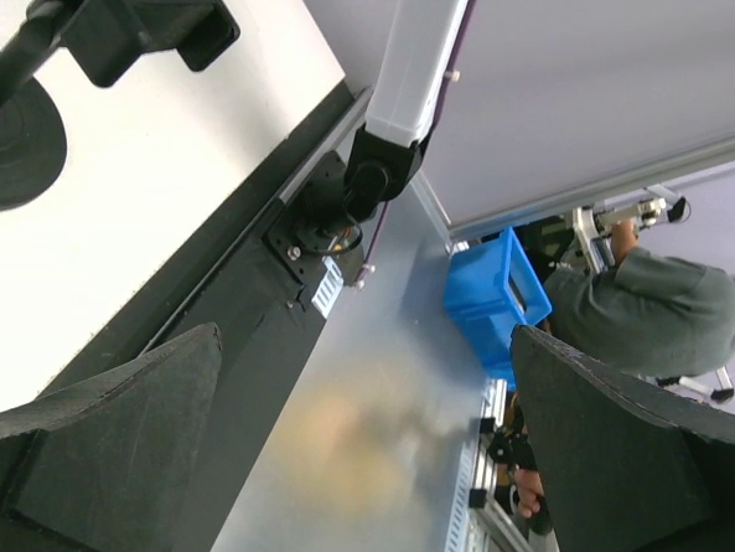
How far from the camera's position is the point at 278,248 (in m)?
0.494

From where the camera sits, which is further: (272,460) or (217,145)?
(217,145)

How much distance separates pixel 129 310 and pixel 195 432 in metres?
0.268

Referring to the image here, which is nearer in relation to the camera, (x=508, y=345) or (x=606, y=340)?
(x=508, y=345)

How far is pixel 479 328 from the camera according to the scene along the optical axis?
2.631 ft

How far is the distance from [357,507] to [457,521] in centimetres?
23.4

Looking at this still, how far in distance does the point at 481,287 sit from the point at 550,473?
0.660 metres

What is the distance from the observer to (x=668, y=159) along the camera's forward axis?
720mm

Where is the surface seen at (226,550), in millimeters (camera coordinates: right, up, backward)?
(-109, -211, -370)

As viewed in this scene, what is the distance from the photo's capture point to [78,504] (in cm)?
7.7

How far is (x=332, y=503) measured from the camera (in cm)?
47.9

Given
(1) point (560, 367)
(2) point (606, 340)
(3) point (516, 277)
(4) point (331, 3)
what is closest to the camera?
(1) point (560, 367)

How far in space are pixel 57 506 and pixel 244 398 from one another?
36.0 cm

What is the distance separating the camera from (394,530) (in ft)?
1.804

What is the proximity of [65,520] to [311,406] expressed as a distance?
42.4 centimetres

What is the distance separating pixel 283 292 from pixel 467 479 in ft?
1.446

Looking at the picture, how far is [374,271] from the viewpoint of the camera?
2.129ft

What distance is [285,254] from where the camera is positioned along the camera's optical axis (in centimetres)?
50.3

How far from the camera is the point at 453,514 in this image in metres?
0.666

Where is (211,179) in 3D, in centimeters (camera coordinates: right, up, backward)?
(-14.6, 9.0, -45.5)

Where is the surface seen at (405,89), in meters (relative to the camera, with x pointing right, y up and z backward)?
(0.034, 0.162, -0.423)

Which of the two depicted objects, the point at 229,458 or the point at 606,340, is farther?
the point at 606,340

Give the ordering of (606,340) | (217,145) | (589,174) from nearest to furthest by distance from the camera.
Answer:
(217,145) < (589,174) < (606,340)
